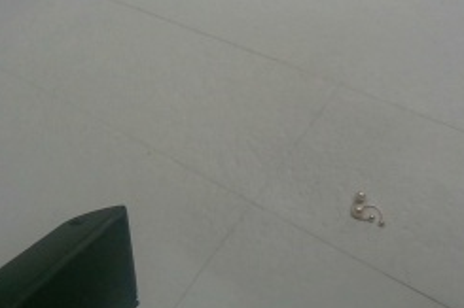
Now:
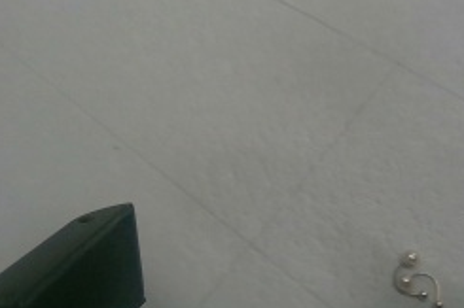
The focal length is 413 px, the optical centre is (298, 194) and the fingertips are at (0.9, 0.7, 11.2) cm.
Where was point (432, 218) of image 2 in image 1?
[372, 172]
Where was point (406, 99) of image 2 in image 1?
[348, 105]
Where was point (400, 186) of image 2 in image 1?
[349, 156]
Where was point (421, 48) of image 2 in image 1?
[354, 74]
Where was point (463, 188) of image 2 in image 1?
[390, 153]
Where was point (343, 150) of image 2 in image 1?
[310, 139]
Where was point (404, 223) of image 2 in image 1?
[354, 178]
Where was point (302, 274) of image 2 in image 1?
[289, 217]
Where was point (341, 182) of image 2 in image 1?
[310, 158]
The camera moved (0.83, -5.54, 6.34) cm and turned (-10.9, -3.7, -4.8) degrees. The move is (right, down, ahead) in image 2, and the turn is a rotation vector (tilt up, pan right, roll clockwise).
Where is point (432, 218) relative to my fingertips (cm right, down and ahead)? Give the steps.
Same point in image 1: (372, 172)
Lens distortion: small
With the camera's turn undone = (372, 172) rotated by (10.9, 3.7, 4.8) degrees = (407, 98)
Parallax in y = 98 - 218 = -120 px
Pixels from centre = 98 - 194 = -96 px
Depth = (focal length * move down - pixels from centre * move ahead) / parallax = (413 * (-5.54) - (-96) * 6.34) / (-120) = (-2288.02 - (-608.64)) / (-120) = -1679.38 / (-120) = 14.0 cm
Right of the camera = (x - centre x) * depth / focal length = (432 - 298) * 14.0 / 413 = 4.5 cm
Down from the camera = (y - centre y) * depth / focal length = (218 - 194) * 14.0 / 413 = 0.8 cm
From the fingertips = (right, down, depth) - fingertips = (4.5, 0.8, 14.0) - (0.9, 0.7, 11.2) = (3.6, 0.1, 2.8) cm
Between the fingers? no
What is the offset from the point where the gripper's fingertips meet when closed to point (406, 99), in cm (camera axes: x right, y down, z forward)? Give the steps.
Same point in image 1: (348, 105)
Lens distortion: small
With the camera's turn undone = (348, 105) rotated by (10.9, 3.7, 4.8) degrees = (391, 23)
Parallax in y = 23 - 99 = -76 px
Pixels from centre = 23 - 194 = -171 px
Depth = (focal length * move down - pixels from centre * move ahead) / parallax = (413 * (-5.54) - (-171) * 6.34) / (-76) = (-2288.02 - (-1084.14)) / (-76) = -1203.88 / (-76) = 15.8 cm
Right of the camera = (x - centre x) * depth / focal length = (406 - 298) * 15.8 / 413 = 4.1 cm
Down from the camera = (y - centre y) * depth / focal length = (99 - 194) * 15.8 / 413 = -3.6 cm
From the fingertips = (right, down, depth) - fingertips = (4.1, -3.6, 15.8) - (0.9, 0.7, 11.2) = (3.2, -4.3, 4.6) cm
Between the fingers? no
